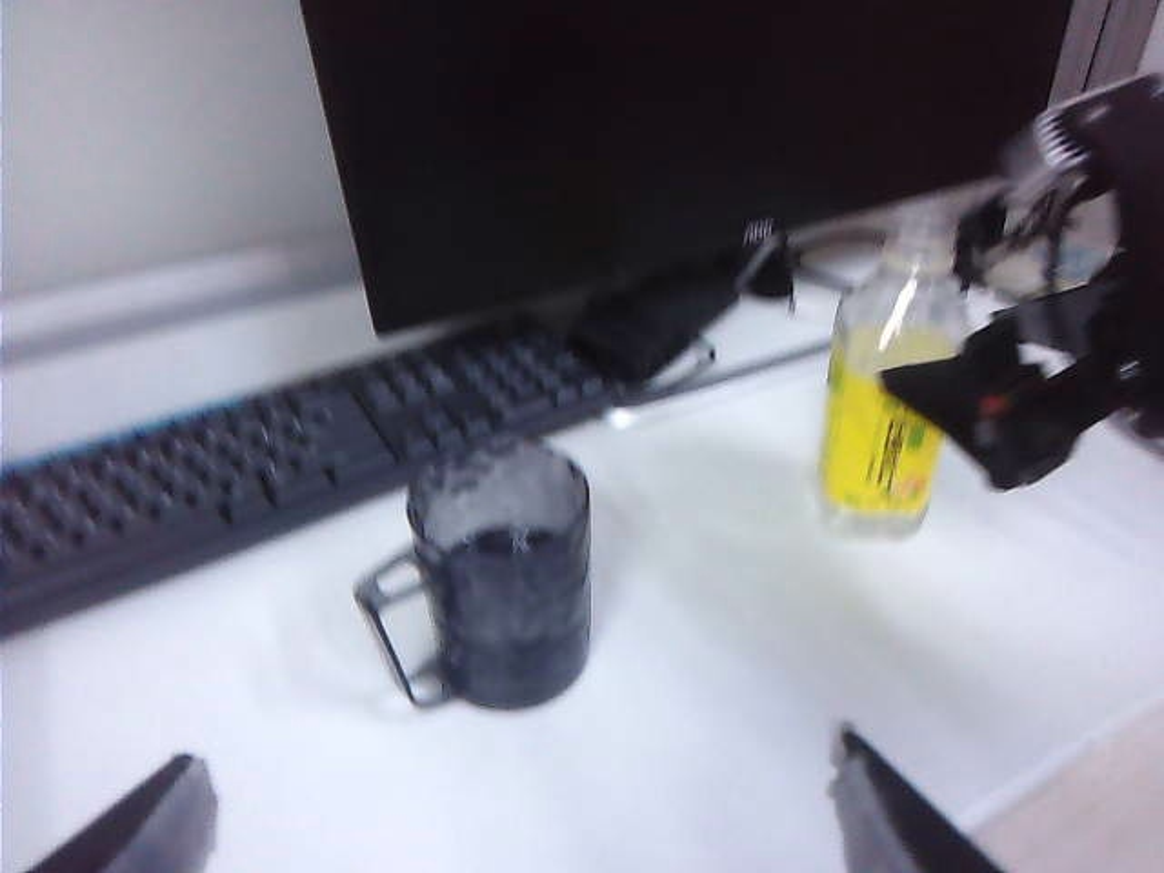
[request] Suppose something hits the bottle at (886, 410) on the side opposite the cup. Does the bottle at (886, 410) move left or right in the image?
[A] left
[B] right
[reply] [A]
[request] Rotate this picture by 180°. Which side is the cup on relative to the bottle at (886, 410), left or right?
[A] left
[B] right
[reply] [B]
